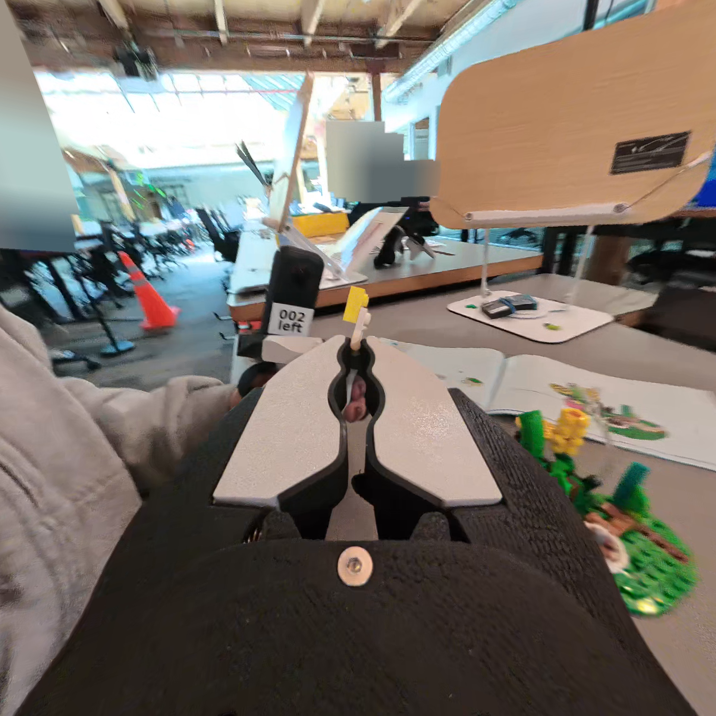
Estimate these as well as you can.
1. What's the z-distance of the stand at pixel 562,116 from the camera? I need it in cm. Just the number.
41.7
2. depth of the open instruction booklet at pixel 581,391
I need it in cm. Just the number.
31.9
3. How far would I have to move to get from the point at 173,63 to the open instruction booklet at pixel 581,391 in a straight line? I need it in cm. Just the number.
627.6
4. What's the range from the camera to the point at 647,664? I need it in cm. Just the number.
4.3
5. How much extra depth does the point at 391,9 have over the point at 6,351? I need it in cm. Just the number.
408.4
6. Let me know the depth of the point at 234,43. I need it in cm. Just the number.
432.7
